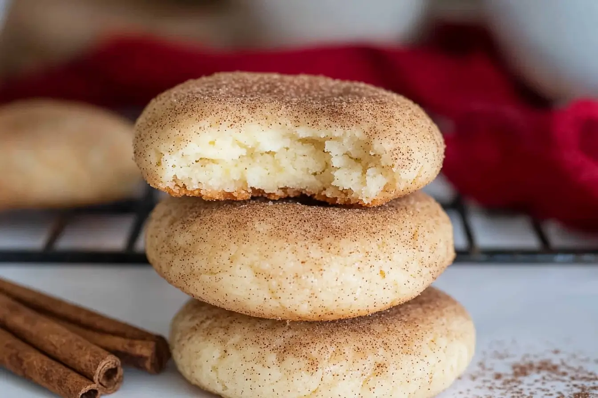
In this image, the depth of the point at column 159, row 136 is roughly 24.9 cm.
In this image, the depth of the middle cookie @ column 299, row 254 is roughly 23.8 cm.
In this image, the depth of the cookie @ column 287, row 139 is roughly 25.3 cm.
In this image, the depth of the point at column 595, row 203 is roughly 32.7 cm.
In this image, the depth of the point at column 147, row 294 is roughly 30.1 cm.
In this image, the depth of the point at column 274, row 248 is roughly 23.9 cm.
